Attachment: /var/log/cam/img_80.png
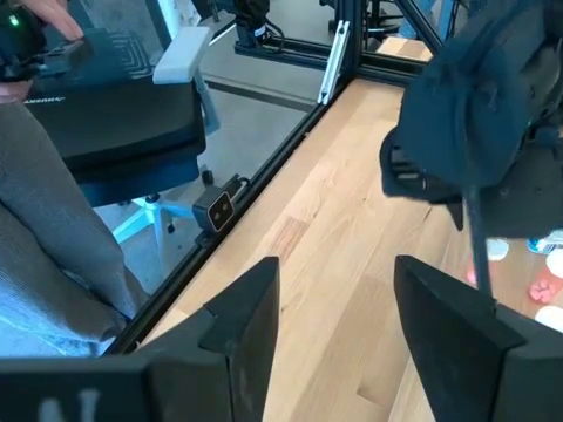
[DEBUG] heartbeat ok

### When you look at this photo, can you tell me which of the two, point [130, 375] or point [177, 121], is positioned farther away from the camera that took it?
Point [177, 121].

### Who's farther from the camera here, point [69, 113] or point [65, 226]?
Point [69, 113].

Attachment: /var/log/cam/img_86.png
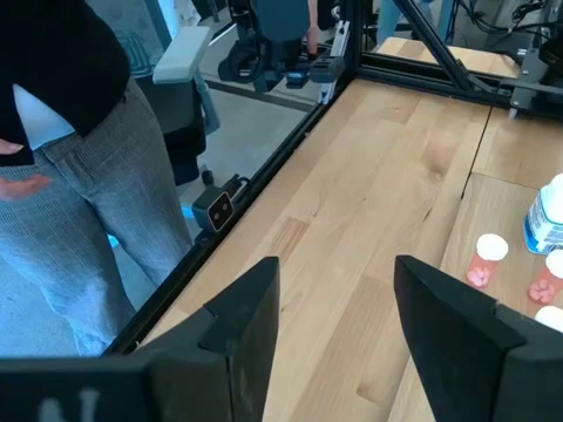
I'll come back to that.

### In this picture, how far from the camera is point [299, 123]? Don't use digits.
Sixty-seven centimetres.

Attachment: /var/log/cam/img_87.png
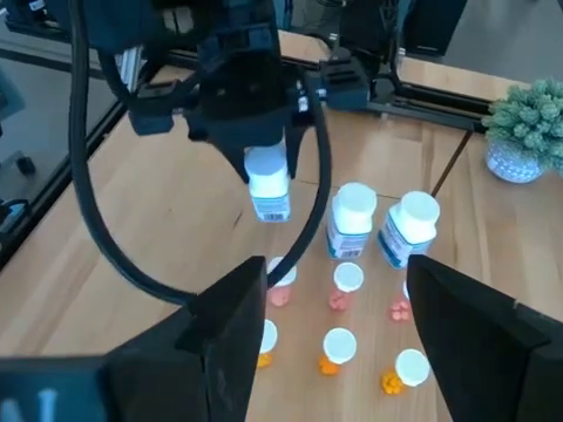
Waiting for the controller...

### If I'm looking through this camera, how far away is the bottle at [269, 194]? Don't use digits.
Thirty-five centimetres.

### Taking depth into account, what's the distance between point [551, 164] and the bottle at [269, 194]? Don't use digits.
Forty-one centimetres.

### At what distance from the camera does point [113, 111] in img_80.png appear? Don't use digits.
One hundred twelve centimetres.

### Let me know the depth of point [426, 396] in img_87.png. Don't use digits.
Thirty-four centimetres.

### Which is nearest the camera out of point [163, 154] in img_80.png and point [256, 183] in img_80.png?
Point [256, 183] in img_80.png.

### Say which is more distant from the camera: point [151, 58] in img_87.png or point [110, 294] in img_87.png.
Point [151, 58] in img_87.png.

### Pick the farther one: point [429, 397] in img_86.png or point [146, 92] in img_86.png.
Point [146, 92] in img_86.png.

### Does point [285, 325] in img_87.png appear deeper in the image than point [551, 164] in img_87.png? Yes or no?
No.

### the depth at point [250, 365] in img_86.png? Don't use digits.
Seven centimetres.

